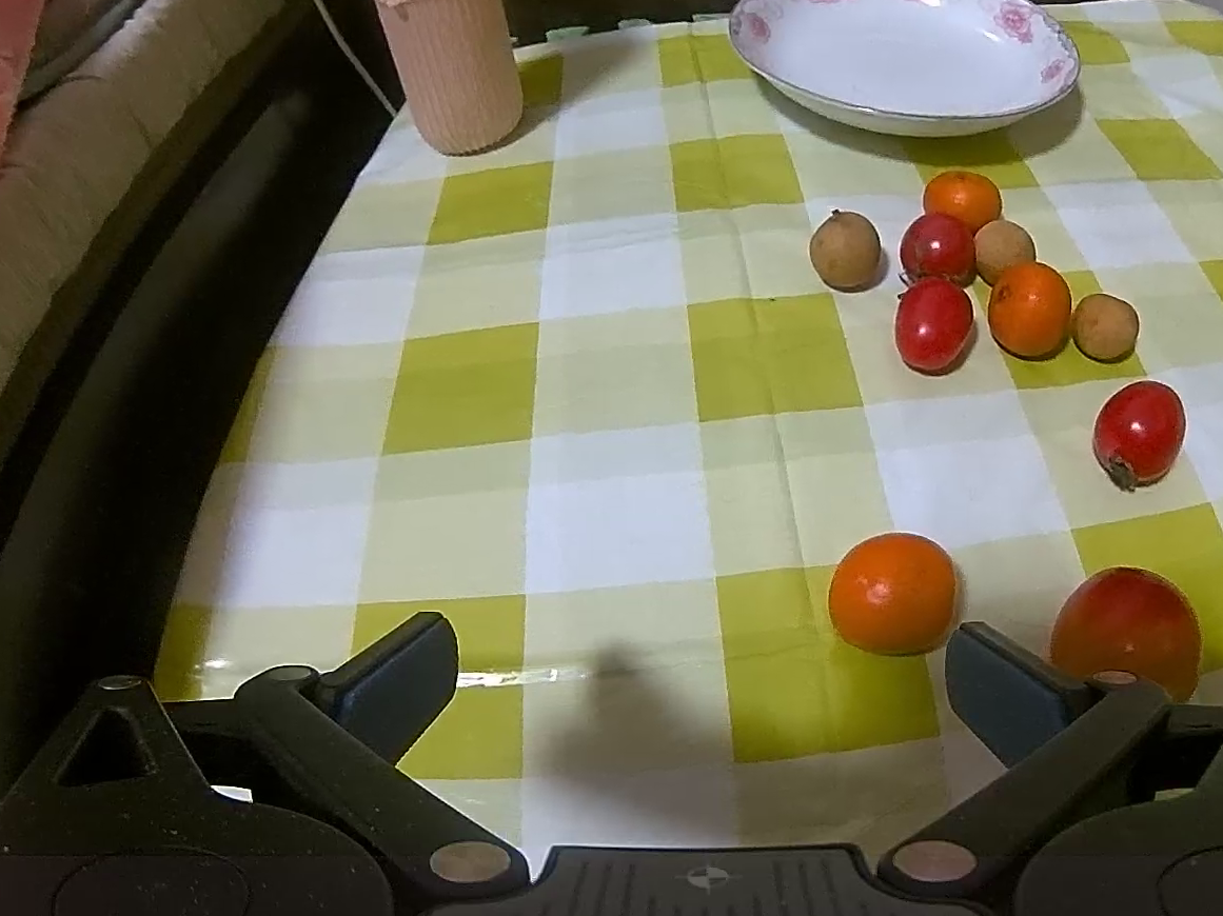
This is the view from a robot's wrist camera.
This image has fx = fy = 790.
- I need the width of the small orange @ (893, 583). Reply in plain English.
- About 3.4 centimeters, judging by the image.
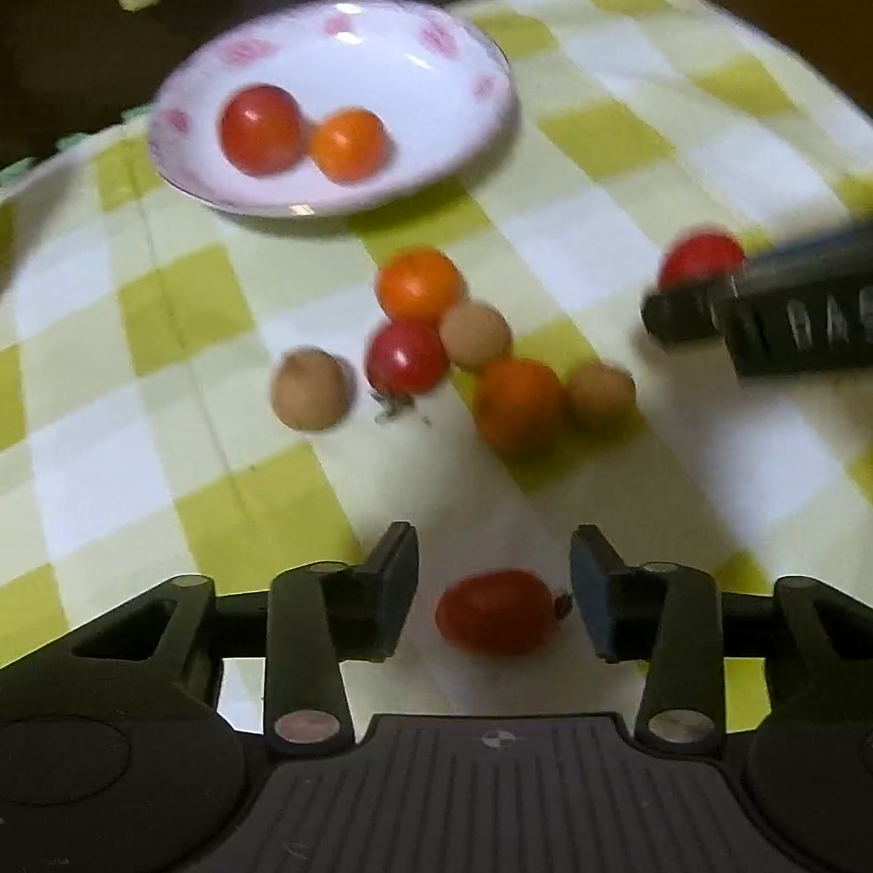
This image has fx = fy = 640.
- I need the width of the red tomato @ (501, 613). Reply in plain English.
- About 3.6 centimeters, judging by the image.
